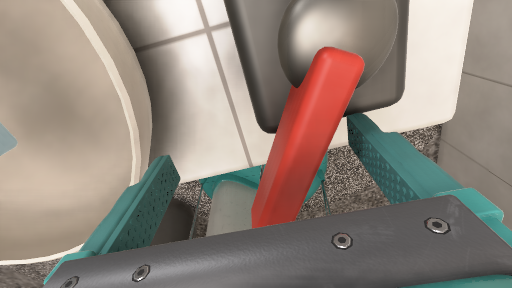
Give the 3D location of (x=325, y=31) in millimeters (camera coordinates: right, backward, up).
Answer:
(27, -95, 44)

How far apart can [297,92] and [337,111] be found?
0.070 feet

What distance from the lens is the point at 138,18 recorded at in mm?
197

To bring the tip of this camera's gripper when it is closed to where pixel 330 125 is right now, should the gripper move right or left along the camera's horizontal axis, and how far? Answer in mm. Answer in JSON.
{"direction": "right", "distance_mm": 31}

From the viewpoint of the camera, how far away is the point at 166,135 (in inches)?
9.79

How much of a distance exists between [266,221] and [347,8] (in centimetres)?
10.7

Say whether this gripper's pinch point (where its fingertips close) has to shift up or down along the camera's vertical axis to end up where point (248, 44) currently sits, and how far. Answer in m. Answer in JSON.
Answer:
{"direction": "up", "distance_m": 0.053}

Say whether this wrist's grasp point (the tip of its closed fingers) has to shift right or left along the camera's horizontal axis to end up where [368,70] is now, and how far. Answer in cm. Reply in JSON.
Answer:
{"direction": "right", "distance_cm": 4.8}

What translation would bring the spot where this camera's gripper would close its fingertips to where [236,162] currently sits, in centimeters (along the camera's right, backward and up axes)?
(-2.3, -11.5, -1.7)

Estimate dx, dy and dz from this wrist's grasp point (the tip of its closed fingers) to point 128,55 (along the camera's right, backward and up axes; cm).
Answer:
(-8.9, -1.4, 6.4)

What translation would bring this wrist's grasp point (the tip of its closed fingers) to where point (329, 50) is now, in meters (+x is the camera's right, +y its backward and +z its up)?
(0.027, 0.060, 0.039)

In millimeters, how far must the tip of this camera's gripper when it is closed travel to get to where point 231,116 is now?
97

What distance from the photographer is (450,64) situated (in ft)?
0.736

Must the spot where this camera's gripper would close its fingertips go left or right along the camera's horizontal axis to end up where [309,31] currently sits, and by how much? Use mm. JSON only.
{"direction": "right", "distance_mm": 20}

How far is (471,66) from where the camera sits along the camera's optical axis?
865 mm

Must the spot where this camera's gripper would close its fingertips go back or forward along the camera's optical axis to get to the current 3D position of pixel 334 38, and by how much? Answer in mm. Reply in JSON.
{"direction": "back", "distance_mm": 57}

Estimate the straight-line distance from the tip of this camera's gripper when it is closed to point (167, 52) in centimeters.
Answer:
12.7

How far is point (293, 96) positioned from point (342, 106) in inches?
1.02

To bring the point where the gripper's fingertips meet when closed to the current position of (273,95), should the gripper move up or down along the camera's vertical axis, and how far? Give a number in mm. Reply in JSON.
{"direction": "up", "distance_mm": 30}

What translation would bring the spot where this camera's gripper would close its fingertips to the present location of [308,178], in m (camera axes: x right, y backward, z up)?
(0.025, 0.033, -0.014)
